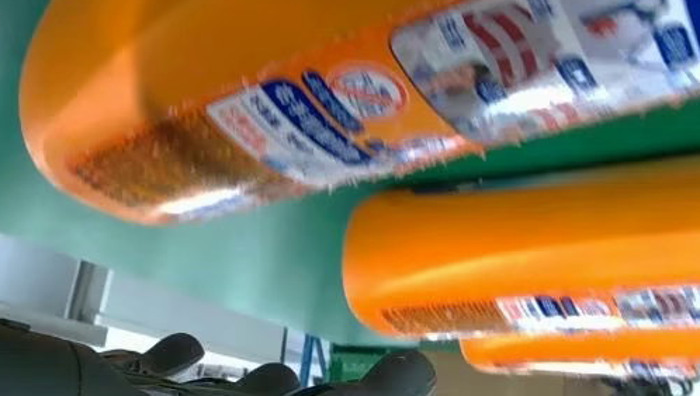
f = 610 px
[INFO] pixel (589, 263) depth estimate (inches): 9.7
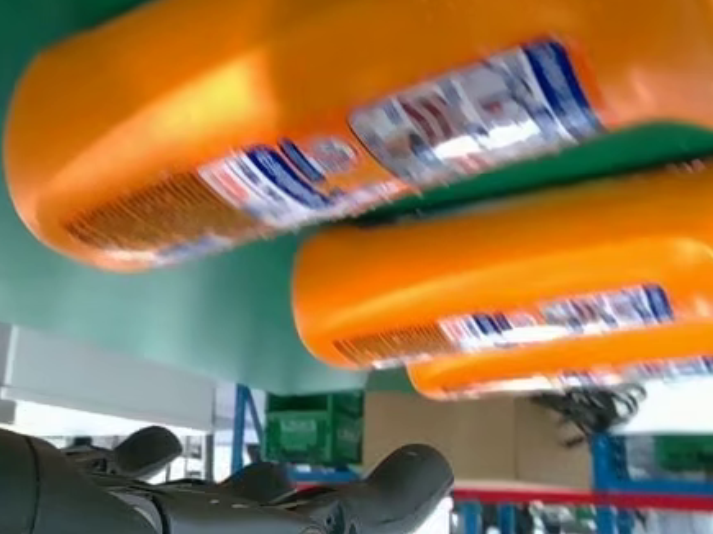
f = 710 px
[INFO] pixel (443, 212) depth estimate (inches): 13.8
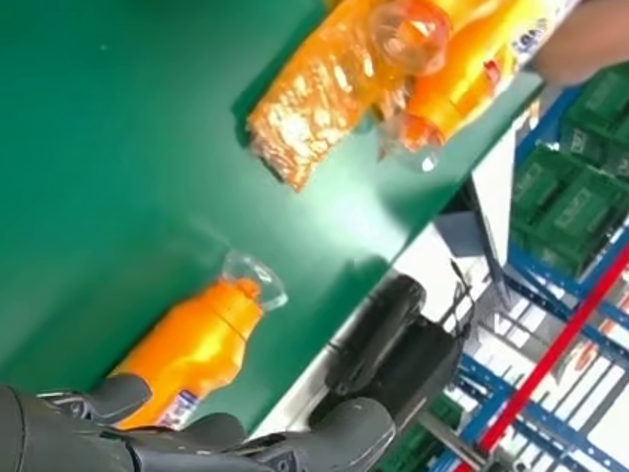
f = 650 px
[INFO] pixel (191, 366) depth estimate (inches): 18.7
